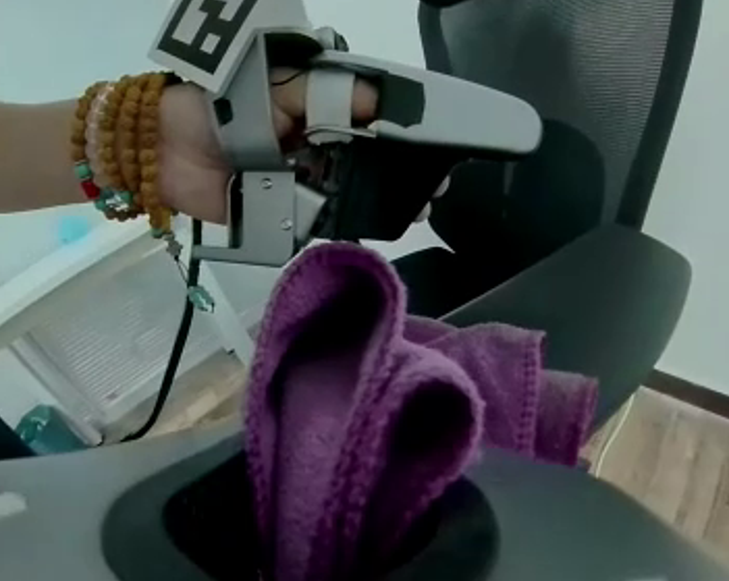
From the camera, how far is the point at 71,137 (metres)? Round it. Answer in JSON.
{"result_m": 0.10}
From this vantage point, how far off is the point at 325,71 (metres)? Round it. Answer in JSON.
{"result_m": 0.11}
distance camera the point at 206,322
(in metres) Round it. Answer in JSON.
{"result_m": 1.13}
what is distance of the point at 165,46 to the camera
(in metres) Round it. Answer in JSON.
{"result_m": 0.10}
Please report the distance between the lens and the point at 61,71. (in metres) Round it. Answer in JSON.
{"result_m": 0.67}
What's the camera depth reading for the point at 505,189 (metres)? Round it. Answer in JSON.
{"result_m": 0.48}
